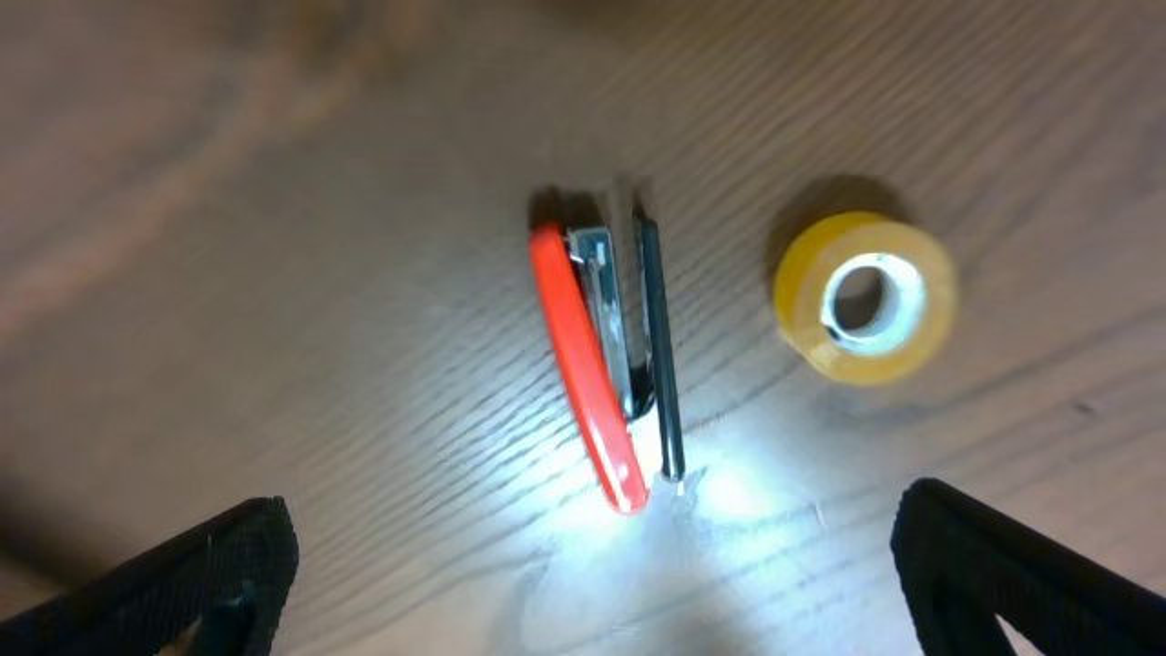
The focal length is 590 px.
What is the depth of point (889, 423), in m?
0.23
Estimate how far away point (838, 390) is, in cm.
21.9
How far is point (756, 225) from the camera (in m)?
0.20
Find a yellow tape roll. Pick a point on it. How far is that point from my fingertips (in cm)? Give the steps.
Where the fingertips would meet: pixel (576, 542), depth ≈ 9.5 cm
Yellow tape roll: pixel (868, 354), depth ≈ 19.7 cm
Forward = object depth - fingertip depth = 19.7 - 9.5 = 10.2 cm
Right of the fingertips ≈ 9.7 cm
Down from the fingertips ≈ -2.5 cm
Straight-line distance = √(forward² + right² + down²) = √(10.2² + 9.7² + (-2.5)²) = 14.3 cm
